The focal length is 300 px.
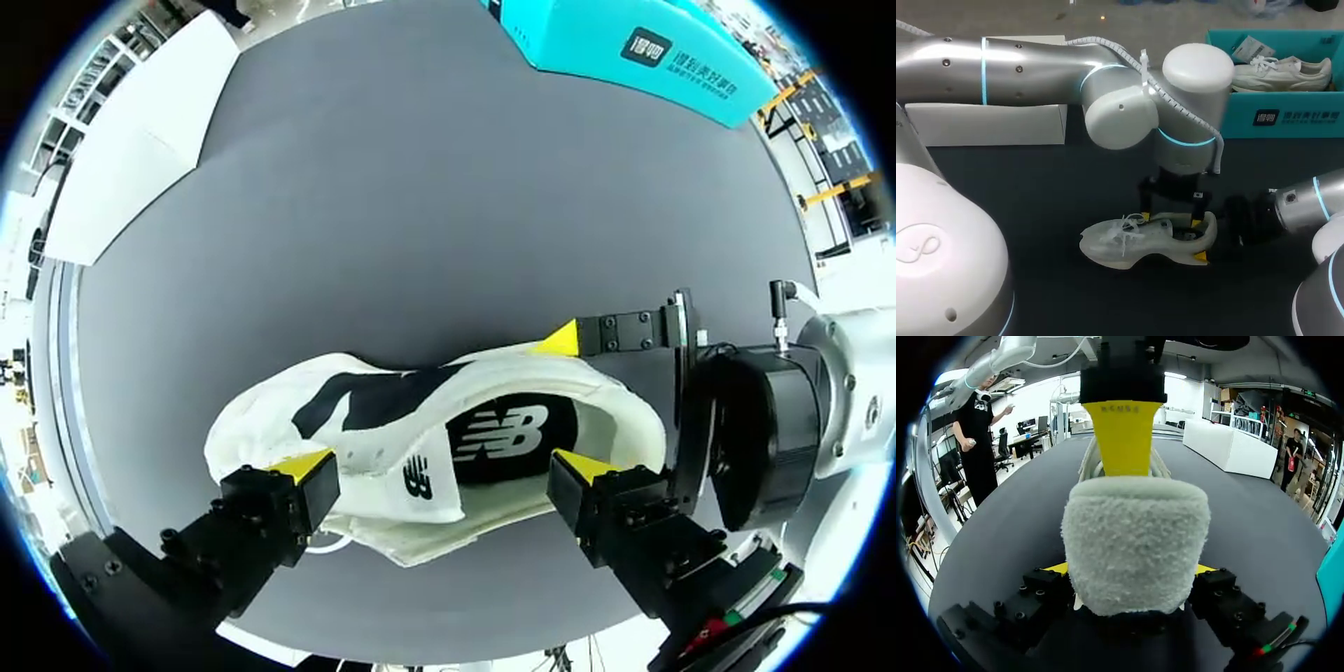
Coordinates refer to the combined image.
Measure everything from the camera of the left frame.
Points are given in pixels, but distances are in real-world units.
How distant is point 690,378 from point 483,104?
27.5 cm

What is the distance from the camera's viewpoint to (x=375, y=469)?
4.09 inches

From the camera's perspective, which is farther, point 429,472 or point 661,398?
point 661,398

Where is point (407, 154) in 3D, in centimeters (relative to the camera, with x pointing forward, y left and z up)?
(20.9, 3.1, 15.7)

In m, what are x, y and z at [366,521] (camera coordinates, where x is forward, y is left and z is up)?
(0.120, 0.038, -0.085)

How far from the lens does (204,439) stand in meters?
0.21

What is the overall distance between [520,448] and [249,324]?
0.23m

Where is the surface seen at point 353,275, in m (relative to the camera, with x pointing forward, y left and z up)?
(0.209, 0.068, 0.050)

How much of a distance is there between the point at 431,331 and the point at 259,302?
0.481 ft

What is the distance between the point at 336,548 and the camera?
210mm

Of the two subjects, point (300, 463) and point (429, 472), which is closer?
point (300, 463)

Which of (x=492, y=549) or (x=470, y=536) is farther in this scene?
(x=492, y=549)

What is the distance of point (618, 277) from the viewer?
206 mm

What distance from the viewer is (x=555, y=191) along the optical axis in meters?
0.21

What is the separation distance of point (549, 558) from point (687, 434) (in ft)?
0.59

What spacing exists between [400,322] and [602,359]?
15.6 centimetres

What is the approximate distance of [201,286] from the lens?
21.2 centimetres

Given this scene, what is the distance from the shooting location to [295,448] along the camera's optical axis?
0.387 ft

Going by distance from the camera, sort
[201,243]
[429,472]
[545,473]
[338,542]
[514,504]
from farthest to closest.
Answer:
[201,243], [338,542], [545,473], [514,504], [429,472]

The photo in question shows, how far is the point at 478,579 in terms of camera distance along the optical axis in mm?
207

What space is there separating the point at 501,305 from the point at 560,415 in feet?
0.28

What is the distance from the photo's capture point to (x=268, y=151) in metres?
0.21

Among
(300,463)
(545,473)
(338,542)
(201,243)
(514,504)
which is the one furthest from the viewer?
(201,243)
